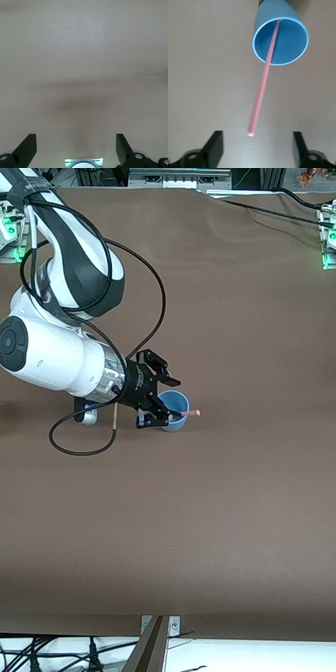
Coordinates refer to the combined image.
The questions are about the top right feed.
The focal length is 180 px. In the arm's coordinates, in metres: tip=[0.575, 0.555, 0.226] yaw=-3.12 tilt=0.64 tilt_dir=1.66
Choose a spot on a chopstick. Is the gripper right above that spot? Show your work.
Chopstick: at (261, 89)
Going straight down, the gripper lands at: (258, 106)
Offset right in the picture ≈ 0.005 m
Offset up in the picture ≈ 0.001 m
Picture right, in the arm's axes = (cos(yaw), sin(yaw)) = (cos(-3.12), sin(-3.12)) = (-1.000, -0.022)
Picture up, in the arm's axes = (-sin(yaw), cos(yaw)) = (0.022, -1.000)
Move = offset right * picture right + offset up * picture up = 0.005 * (-1.000, -0.022) + 0.001 * (0.022, -1.000) = (-0.005, -0.001) m
Goal = tip + move = (0.575, 0.555) + (-0.005, -0.001) = (0.570, 0.554) m
Length of the move = sqrt((-0.005)^2 + (-0.001)^2) = 0.005 m
Lined up (within 0.02 m)? 0.005 < 0.02, so yes
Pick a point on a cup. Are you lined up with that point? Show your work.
Cup: at (280, 41)
Going straight down, the gripper lands at: (258, 106)
Offset right in the picture ≈ 0.040 m
Offset up in the picture ≈ -0.001 m
Picture right, in the arm's axes = (cos(yaw), sin(yaw)) = (cos(-3.12), sin(-3.12)) = (-1.000, -0.022)
Picture up, in the arm's axes = (-sin(yaw), cos(yaw)) = (0.022, -1.000)
Move = offset right * picture right + offset up * picture up = 0.040 * (-1.000, -0.022) + (-0.001) * (0.022, -1.000) = (-0.040, 0.000) m
Goal = tip + move = (0.575, 0.555) + (-0.040, 0.000) = (0.535, 0.555) m
Length of the move = sqrt((-0.040)^2 + 0.000^2) = 0.040 m
Lined up (within 0.02 m)? 0.040 >= 0.02, so no
